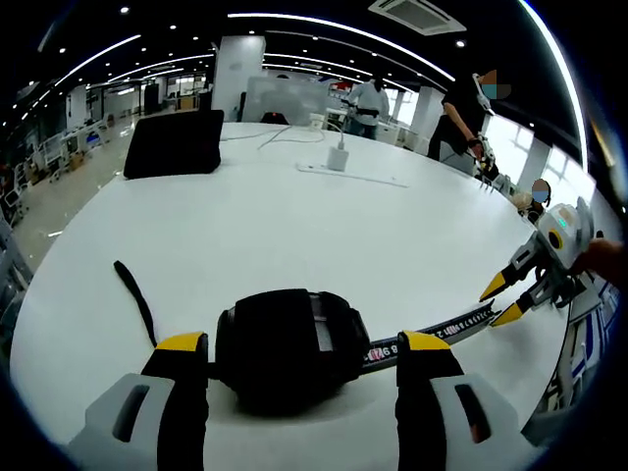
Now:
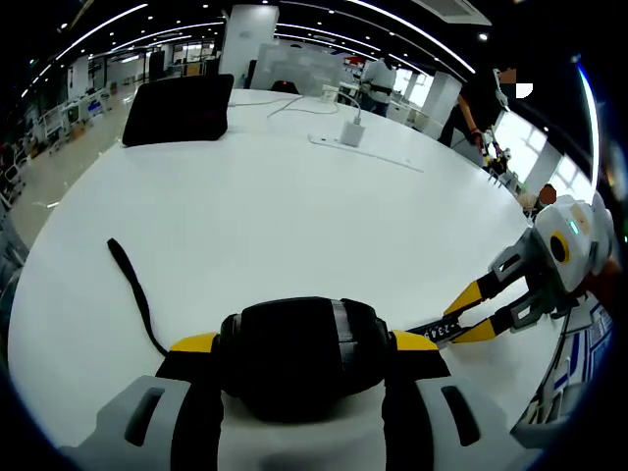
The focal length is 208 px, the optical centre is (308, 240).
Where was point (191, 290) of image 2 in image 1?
[191, 305]
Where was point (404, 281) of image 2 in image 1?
[391, 289]
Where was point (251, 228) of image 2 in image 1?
[245, 250]
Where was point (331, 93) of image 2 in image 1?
[317, 122]
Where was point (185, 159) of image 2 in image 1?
[183, 191]
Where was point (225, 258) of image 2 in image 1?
[221, 276]
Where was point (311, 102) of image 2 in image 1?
[298, 132]
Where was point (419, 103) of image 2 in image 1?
[407, 121]
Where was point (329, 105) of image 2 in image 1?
[315, 133]
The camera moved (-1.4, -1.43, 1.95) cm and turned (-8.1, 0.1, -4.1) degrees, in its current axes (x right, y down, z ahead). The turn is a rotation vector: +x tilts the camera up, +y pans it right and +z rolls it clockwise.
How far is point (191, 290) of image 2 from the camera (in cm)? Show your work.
Same point in image 1: (191, 305)
Lens distortion: too large to triangulate
Estimated depth ≈ 15.6 cm
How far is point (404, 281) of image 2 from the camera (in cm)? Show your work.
Same point in image 1: (391, 289)
Lens distortion: too large to triangulate
Estimated depth ≈ 21.3 cm
